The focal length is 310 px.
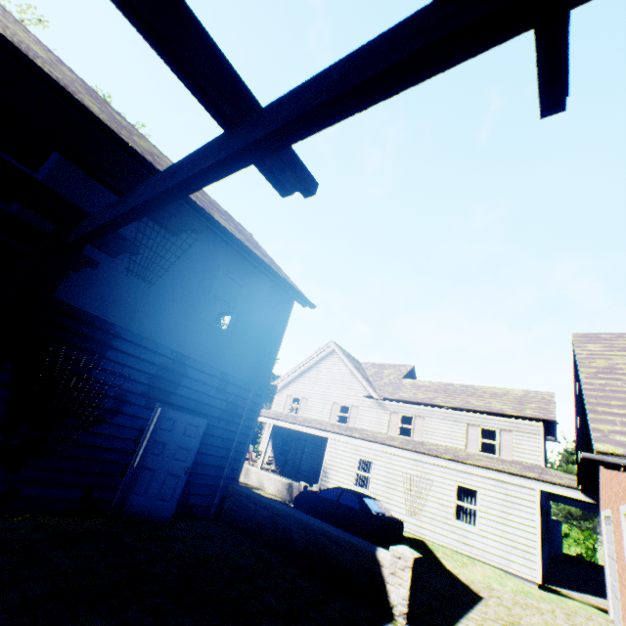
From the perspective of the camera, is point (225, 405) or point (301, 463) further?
point (301, 463)

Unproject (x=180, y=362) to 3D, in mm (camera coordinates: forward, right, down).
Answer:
(7656, -3242, 1208)

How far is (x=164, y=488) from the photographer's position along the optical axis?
684 cm

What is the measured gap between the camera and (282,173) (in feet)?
3.69

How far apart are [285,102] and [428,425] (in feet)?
74.6

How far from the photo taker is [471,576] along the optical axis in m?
11.6

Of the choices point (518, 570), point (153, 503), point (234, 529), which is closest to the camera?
point (153, 503)

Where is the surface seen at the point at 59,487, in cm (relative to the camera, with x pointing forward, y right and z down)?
(572, -464, 319)

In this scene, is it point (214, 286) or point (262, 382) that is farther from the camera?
point (262, 382)

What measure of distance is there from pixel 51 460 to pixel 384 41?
25.2 feet

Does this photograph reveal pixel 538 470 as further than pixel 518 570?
Yes

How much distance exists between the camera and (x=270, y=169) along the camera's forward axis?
42.8 inches

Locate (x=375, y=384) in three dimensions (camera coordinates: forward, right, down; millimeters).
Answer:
(25500, 5060, 5857)

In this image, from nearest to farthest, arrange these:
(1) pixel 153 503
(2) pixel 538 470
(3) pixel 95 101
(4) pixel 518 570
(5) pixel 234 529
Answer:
1. (1) pixel 153 503
2. (5) pixel 234 529
3. (3) pixel 95 101
4. (4) pixel 518 570
5. (2) pixel 538 470

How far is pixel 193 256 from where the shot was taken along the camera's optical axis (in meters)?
8.04

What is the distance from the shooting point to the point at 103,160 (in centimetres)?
139

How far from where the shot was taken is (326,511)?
12.8 meters

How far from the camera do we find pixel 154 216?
1554 millimetres

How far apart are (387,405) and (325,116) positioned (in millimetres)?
23926

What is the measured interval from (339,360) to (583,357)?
19.7m

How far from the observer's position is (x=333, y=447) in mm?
18328

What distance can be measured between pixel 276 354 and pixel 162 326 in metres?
3.89

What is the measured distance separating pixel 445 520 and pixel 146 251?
51.6ft
